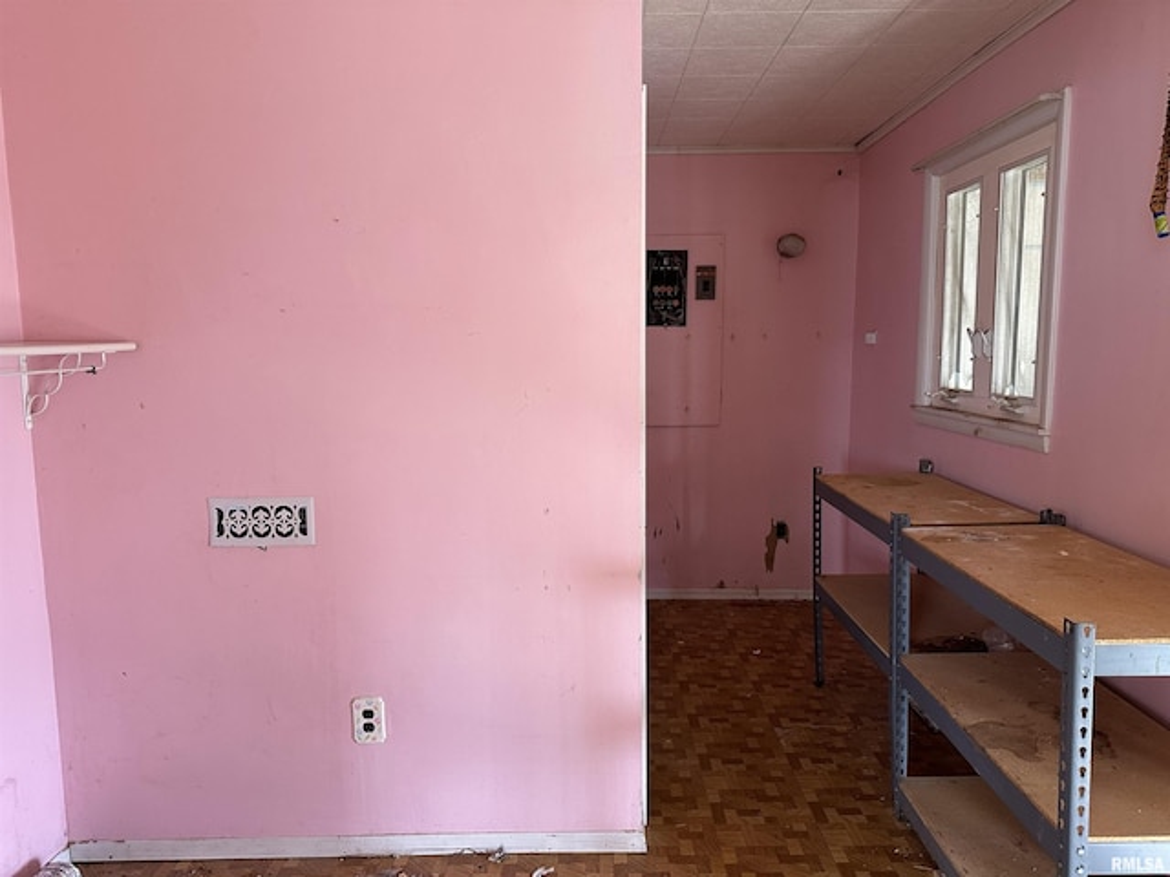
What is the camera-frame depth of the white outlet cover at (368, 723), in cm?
218.9
